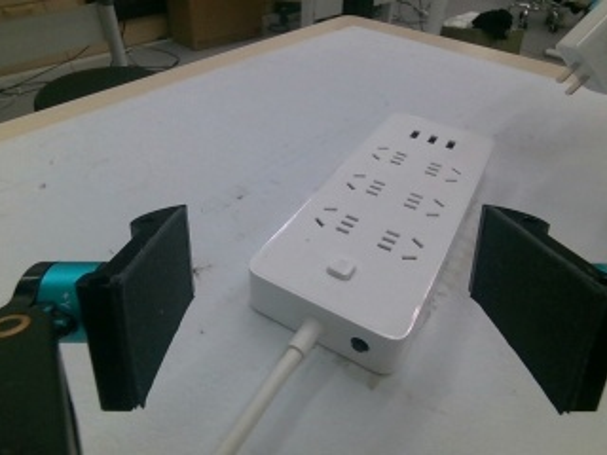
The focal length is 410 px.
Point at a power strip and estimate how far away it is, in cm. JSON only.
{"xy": [348, 266], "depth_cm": 20.9}
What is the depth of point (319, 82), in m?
0.466
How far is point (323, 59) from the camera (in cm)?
52.2
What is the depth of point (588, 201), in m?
0.309
